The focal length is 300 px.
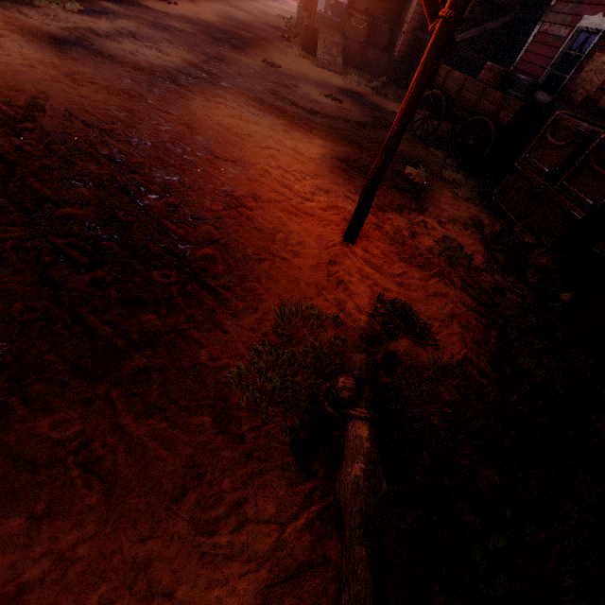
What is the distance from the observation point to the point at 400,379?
270 centimetres

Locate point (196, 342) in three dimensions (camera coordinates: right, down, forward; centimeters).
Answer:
(-86, 32, 244)

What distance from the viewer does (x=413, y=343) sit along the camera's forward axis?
306cm

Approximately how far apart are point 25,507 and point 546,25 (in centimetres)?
1366

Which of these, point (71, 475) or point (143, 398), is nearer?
point (71, 475)

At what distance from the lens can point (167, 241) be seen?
3.14m

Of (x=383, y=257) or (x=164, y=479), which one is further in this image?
(x=383, y=257)

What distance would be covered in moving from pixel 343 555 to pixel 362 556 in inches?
3.0

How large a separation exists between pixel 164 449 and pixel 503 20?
14.7 metres

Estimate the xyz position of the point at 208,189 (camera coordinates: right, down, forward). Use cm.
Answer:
(-124, -148, 397)

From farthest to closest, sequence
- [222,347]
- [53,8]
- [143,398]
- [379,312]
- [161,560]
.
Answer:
[53,8], [379,312], [222,347], [143,398], [161,560]

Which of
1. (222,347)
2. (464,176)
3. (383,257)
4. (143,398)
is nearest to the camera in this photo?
(143,398)

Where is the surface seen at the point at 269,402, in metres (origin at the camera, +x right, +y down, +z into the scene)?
(-0.23, 0.71, 2.15)

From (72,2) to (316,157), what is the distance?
9117mm

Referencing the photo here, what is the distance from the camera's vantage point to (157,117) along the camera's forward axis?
5.06 meters

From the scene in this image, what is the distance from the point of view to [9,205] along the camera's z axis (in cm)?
288

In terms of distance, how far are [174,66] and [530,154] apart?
804cm

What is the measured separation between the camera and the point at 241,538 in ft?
5.51

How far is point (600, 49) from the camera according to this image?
6.86 metres

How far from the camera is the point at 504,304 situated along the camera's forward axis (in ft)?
13.2

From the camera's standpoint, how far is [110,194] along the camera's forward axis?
11.2 feet

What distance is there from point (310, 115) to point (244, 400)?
7498 mm
